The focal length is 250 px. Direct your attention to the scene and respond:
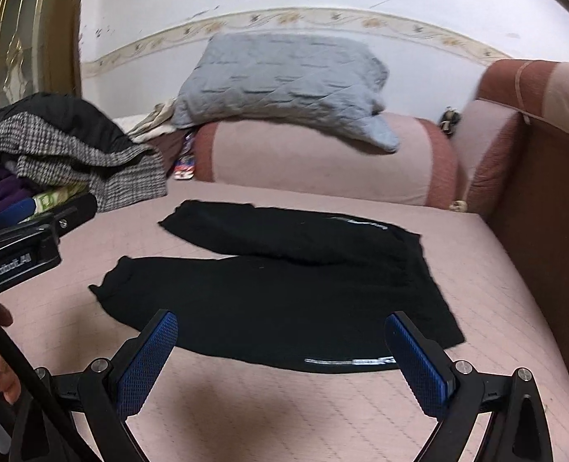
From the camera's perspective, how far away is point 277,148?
679mm

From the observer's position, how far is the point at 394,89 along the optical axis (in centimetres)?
76.1

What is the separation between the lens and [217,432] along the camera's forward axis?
18.7cm

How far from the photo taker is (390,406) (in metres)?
0.21

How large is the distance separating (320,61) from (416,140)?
1.156 ft

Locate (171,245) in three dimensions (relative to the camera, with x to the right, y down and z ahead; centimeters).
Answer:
(-21.5, 2.8, 45.1)

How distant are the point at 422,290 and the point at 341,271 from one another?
5.13 inches

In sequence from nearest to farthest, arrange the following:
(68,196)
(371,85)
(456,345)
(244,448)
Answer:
(244,448)
(456,345)
(68,196)
(371,85)

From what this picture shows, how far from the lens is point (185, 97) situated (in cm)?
67.0

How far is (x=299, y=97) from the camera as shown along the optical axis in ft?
1.96

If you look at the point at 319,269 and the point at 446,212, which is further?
the point at 446,212

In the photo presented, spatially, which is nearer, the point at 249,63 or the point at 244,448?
the point at 244,448

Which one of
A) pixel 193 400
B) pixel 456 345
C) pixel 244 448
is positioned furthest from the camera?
pixel 456 345

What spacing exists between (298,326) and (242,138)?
565 mm

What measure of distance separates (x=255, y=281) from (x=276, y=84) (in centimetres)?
52.3

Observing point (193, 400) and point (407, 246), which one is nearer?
point (193, 400)

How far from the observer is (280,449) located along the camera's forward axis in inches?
6.97

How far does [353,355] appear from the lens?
269mm

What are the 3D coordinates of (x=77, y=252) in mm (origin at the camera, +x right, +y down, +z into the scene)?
(-444, 45, 411)

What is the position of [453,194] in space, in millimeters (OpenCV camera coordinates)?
(503, -111, 632)

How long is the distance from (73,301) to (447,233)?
0.77 meters

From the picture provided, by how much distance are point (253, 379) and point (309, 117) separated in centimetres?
61.2

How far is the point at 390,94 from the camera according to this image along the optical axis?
0.78 meters
